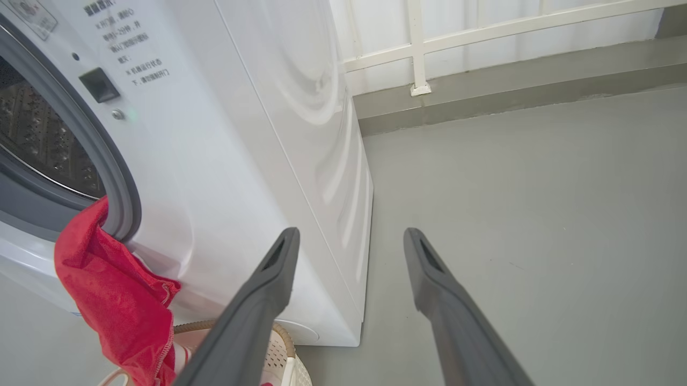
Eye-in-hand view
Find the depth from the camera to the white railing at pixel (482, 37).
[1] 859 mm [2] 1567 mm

[1]

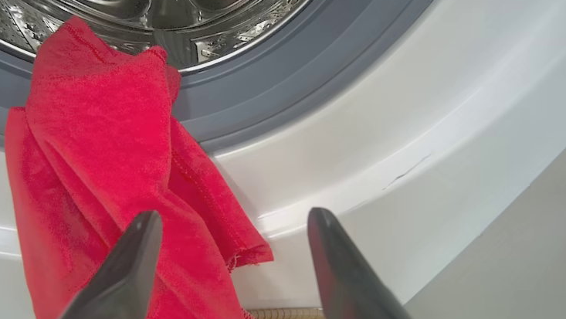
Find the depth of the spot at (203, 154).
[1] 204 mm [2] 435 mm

[1]

